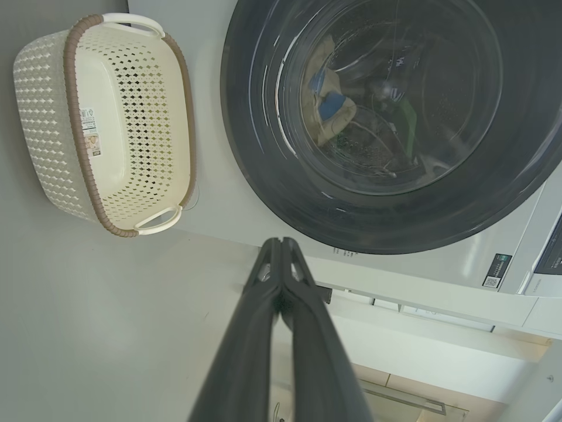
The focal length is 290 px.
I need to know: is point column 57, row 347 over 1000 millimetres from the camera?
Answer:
nope
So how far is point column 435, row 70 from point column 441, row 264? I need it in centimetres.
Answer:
about 30.2 centimetres
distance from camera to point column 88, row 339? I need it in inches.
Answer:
about 20.6 inches
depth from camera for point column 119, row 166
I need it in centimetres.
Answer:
about 52.9 centimetres
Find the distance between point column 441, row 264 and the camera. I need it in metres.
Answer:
about 0.469 metres
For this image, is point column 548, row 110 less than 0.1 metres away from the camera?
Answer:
nope
